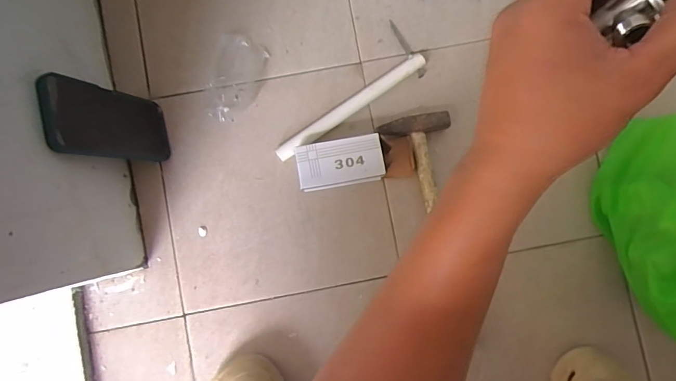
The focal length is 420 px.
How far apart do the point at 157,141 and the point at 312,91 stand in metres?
0.217

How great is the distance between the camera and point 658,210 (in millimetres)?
470

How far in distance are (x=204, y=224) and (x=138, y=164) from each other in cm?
12.0

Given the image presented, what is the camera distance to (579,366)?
51.6cm

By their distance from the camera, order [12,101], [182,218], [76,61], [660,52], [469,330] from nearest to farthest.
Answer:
[660,52] < [469,330] < [12,101] < [76,61] < [182,218]

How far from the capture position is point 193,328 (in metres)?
0.555

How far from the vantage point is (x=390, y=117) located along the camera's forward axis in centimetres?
58.0

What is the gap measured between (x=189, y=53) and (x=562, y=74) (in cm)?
50.5

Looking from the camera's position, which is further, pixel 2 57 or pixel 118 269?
pixel 118 269

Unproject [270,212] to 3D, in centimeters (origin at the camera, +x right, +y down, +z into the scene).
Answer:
(-9.1, 3.0, 56.5)

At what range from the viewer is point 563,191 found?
55.9 centimetres

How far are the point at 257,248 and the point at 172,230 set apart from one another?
0.117 meters

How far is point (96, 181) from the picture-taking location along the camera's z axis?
18.68 inches

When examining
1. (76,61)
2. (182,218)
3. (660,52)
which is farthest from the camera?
(182,218)

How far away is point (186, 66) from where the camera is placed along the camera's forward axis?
0.573 m

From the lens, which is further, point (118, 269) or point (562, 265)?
point (562, 265)

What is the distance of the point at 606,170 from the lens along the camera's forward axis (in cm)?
55.0

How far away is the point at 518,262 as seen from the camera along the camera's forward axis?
562 millimetres

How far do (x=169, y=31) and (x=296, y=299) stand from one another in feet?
1.333

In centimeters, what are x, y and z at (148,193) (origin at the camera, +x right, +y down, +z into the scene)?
(-25.7, 0.4, 56.6)

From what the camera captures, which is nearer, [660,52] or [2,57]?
[660,52]

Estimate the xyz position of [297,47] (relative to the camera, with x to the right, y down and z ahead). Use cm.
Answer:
(-5.6, -20.0, 58.3)

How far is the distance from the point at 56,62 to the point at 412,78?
0.425 m
